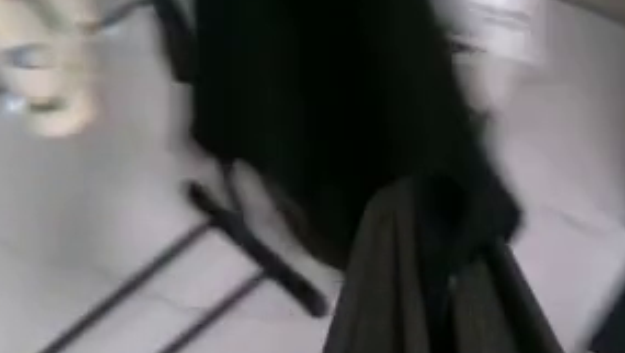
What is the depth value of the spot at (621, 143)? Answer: Around 1.46m.
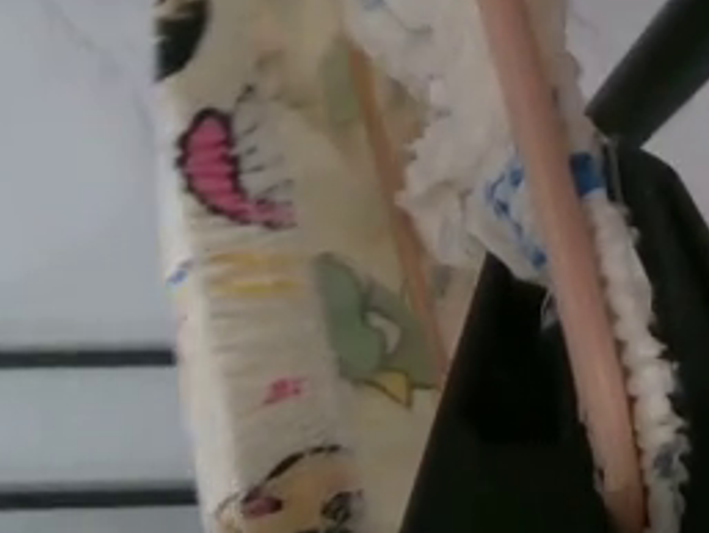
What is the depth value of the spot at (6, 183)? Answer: Around 1.15m.
